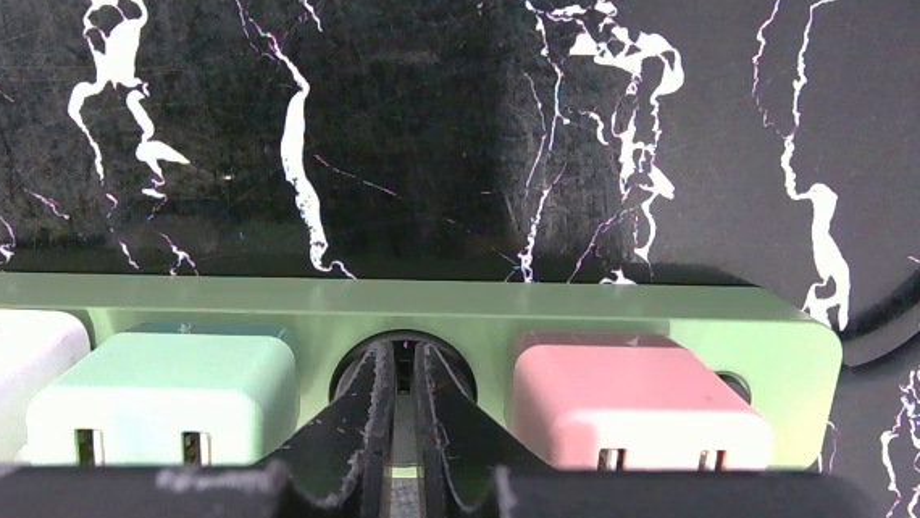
Dragging the long green power strip at x=743, y=331 to the right in the image: toward the centre or away from the centre? away from the centre
Would the long green power strip at x=743, y=331 have to move leftward in the picture to reach its centre? yes
